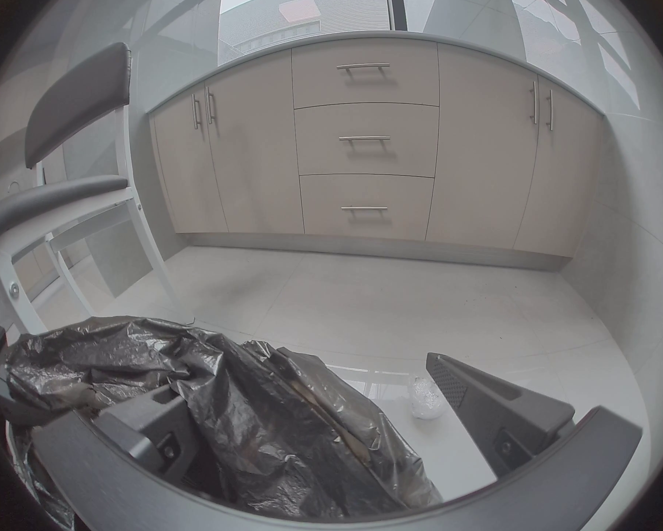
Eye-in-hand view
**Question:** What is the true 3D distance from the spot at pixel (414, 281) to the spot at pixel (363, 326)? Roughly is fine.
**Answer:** roughly 11 in

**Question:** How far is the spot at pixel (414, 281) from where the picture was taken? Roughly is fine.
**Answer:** roughly 25 in

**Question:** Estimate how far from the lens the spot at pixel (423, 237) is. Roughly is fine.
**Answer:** roughly 25 in

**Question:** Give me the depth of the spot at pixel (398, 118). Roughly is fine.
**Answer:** roughly 18 in

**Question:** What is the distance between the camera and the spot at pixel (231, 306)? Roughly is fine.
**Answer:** roughly 22 in

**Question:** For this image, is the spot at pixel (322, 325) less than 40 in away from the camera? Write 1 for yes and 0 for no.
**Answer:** 1

